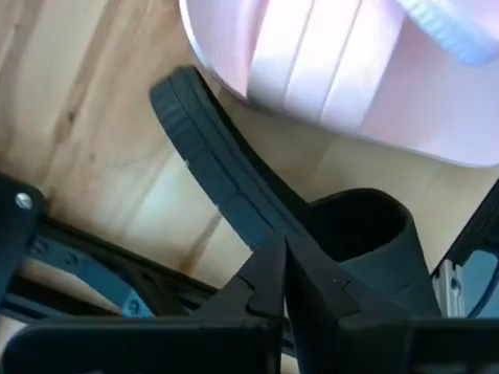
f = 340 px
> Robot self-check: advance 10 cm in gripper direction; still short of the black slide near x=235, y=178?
Nope
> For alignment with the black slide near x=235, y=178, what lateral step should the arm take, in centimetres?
left 2.2
